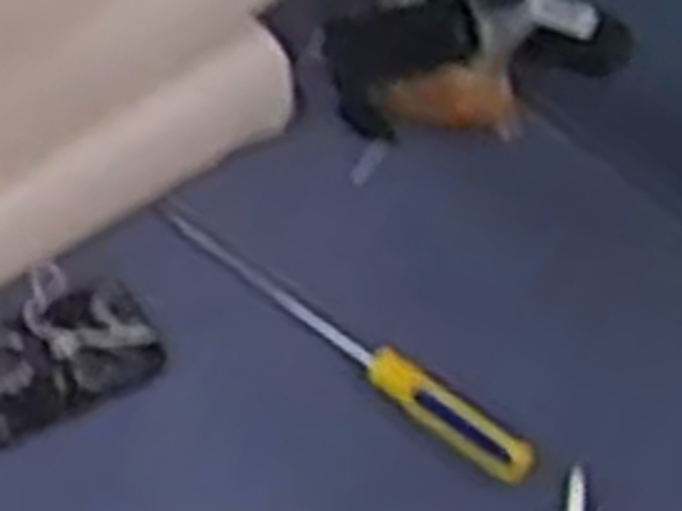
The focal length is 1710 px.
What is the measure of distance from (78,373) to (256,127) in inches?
9.81

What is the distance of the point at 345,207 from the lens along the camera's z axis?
3.890 ft

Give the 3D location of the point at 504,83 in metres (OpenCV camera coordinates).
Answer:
(0.118, -0.125, 1.237)

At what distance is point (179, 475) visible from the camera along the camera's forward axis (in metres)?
1.038

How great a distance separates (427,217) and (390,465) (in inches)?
8.48

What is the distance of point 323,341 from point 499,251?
148 millimetres

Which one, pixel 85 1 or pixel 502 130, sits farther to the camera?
pixel 502 130

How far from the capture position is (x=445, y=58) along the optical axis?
4.041 ft

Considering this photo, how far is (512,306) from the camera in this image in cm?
115.7

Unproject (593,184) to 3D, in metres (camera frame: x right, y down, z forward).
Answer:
(0.180, -0.050, 1.221)

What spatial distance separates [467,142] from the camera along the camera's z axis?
1236 millimetres

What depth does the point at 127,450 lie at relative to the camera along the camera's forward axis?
3.461 feet

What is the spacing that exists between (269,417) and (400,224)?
188mm

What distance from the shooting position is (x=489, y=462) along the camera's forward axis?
1.045 meters

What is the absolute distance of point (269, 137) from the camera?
4.058 ft

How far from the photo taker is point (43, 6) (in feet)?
3.436

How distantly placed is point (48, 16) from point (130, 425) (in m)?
0.260

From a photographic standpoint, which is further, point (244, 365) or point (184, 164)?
point (184, 164)

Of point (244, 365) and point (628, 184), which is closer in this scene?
point (244, 365)

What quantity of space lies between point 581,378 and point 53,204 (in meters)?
0.368

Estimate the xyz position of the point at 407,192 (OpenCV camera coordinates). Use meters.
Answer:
(0.047, -0.044, 1.202)
